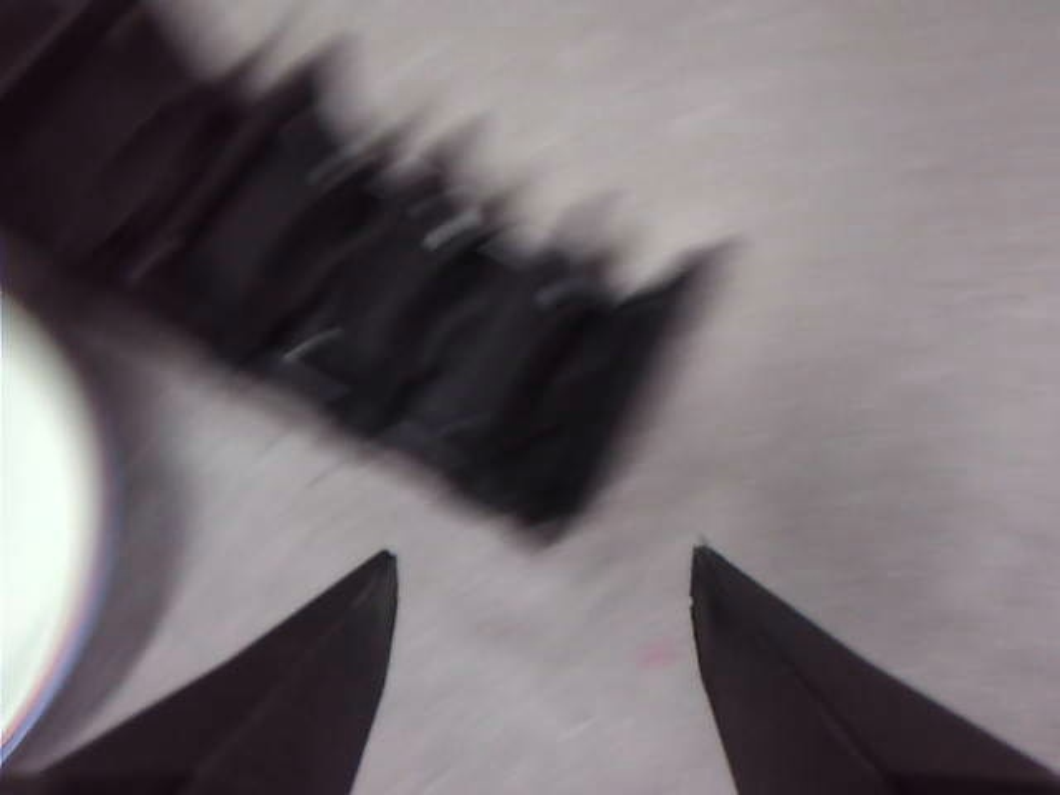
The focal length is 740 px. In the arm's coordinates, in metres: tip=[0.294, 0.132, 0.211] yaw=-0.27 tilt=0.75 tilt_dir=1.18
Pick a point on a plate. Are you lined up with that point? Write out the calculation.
Plate: pixel (53, 464)
Where the gripper would land if it went straight down: (482, 641)
Gap right in the image: about -0.165 m
Gap up in the image: about 0.059 m
Image right, in the arm's axes = (cos(yaw), sin(yaw)) = (cos(-0.27), sin(-0.27)) = (0.964, -0.267)
Image up, in the arm's axes = (-sin(yaw), cos(yaw)) = (0.267, 0.964)
Move = gap right * image right + gap up * image up = -0.165 * (0.964, -0.267) + 0.059 * (0.267, 0.964) = (-0.143, 0.101) m
Goal = tip + move = (0.294, 0.132) + (-0.143, 0.101) = (0.151, 0.233) m
Length of the move = sqrt((-0.143)^2 + 0.101^2) = 0.175 m
Lined up (within 0.02 m)? 0.175 >= 0.02, so no
